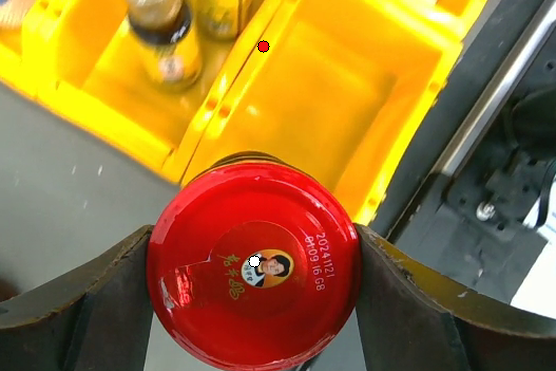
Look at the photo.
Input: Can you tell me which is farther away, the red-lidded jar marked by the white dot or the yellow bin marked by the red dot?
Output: yellow bin
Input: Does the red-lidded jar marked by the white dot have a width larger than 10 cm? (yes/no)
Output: no
